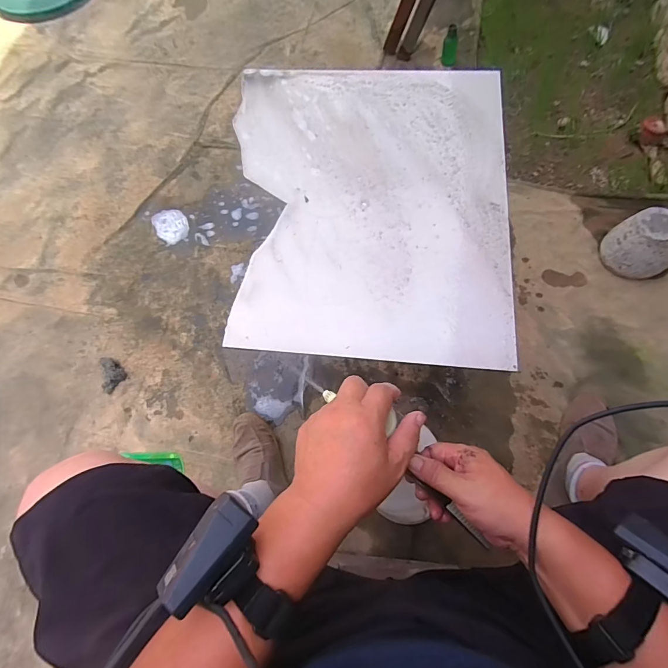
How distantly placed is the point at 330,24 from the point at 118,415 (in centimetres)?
133.6

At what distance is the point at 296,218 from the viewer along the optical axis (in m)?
0.62

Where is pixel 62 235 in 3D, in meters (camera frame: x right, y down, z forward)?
(-0.732, -0.265, 0.993)

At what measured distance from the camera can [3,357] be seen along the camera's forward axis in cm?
88.4

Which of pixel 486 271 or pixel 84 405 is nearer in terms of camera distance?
pixel 486 271

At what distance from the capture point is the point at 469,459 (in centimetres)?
36.7

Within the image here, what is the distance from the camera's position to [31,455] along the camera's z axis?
0.83 metres

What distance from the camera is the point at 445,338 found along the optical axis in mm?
532

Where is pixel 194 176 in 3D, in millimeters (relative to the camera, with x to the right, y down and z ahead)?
(-392, -443, 1033)

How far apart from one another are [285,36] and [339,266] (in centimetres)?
106.6

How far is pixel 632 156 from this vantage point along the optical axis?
3.154ft

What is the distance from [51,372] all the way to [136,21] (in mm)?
1190

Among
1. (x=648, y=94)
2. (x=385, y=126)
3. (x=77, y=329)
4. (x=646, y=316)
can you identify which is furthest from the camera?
(x=648, y=94)

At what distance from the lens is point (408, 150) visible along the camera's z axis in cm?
65.4

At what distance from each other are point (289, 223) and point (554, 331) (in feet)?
2.01

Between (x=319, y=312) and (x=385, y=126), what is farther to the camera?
(x=385, y=126)

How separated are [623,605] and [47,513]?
1.561ft

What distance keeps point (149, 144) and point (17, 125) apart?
43.1cm

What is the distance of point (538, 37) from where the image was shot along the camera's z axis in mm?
1076

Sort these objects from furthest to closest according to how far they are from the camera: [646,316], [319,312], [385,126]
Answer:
1. [646,316]
2. [385,126]
3. [319,312]

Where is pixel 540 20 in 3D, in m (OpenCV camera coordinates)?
(0.612, -0.927, 1.091)

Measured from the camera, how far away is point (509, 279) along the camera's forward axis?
55.9 cm

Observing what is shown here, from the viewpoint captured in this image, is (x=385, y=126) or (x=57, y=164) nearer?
(x=385, y=126)
